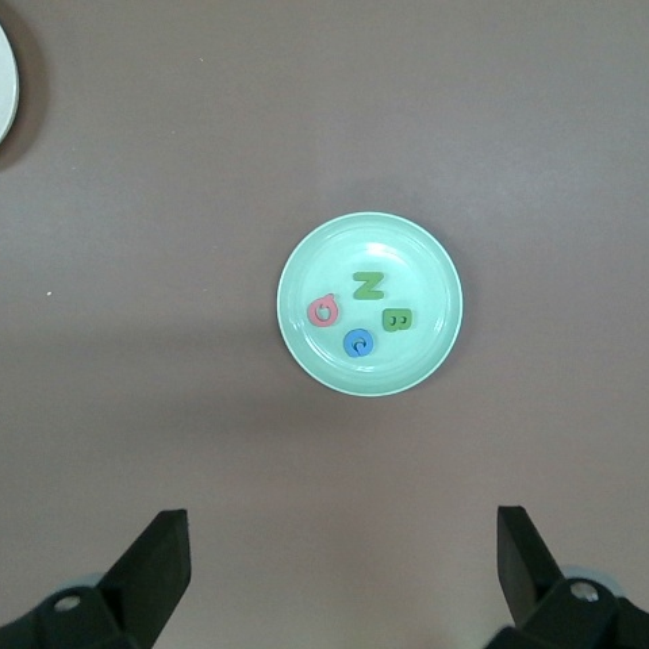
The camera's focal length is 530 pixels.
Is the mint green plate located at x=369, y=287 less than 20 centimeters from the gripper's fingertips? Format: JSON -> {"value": false}
